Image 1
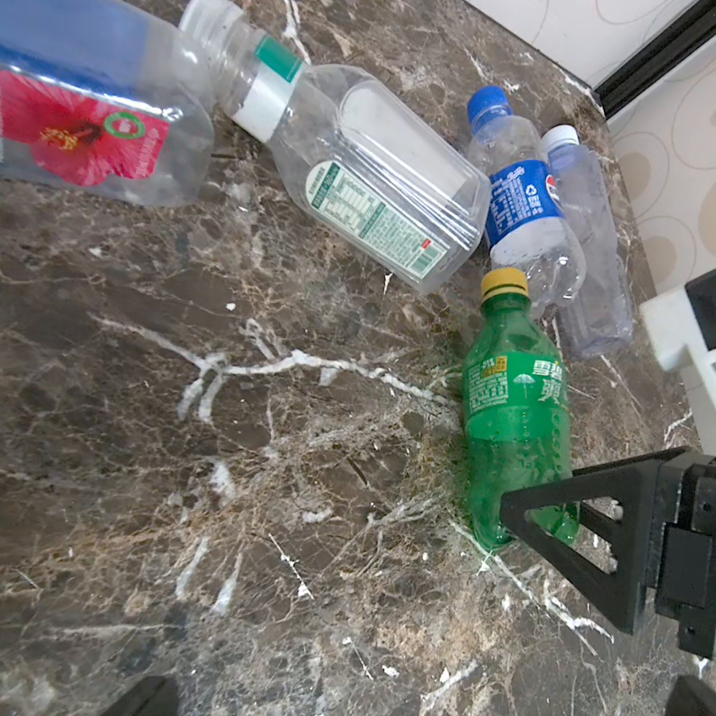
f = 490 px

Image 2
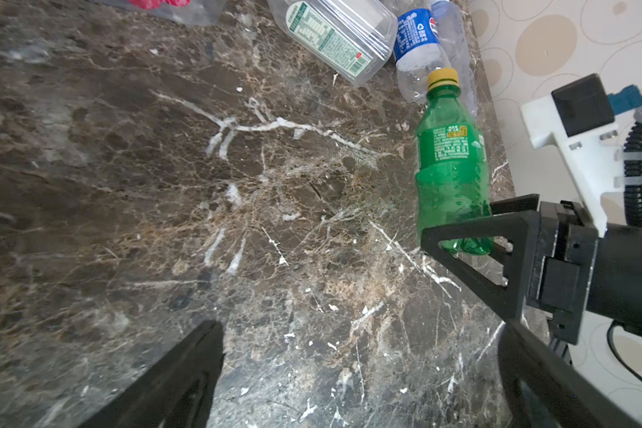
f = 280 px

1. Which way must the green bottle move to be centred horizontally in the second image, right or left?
Left.
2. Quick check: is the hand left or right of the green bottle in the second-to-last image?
Left.
